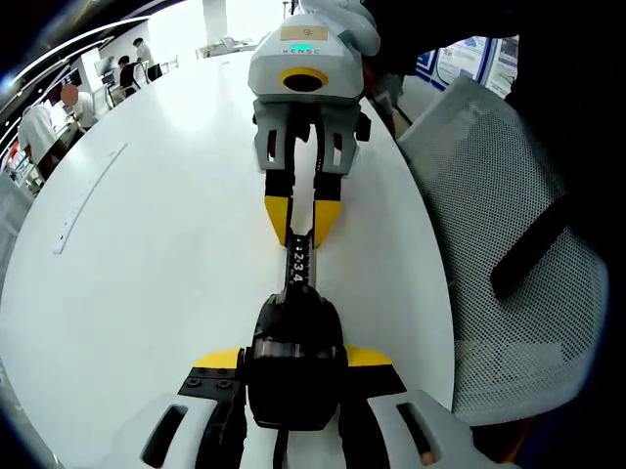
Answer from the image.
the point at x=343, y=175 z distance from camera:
15.9 centimetres.
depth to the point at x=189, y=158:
26.9 centimetres.
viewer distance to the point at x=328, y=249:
20.1 centimetres.
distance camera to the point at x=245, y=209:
22.1 centimetres.
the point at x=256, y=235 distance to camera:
20.6 centimetres.
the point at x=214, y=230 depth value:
20.7 centimetres.
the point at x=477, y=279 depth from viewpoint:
17.3 centimetres.
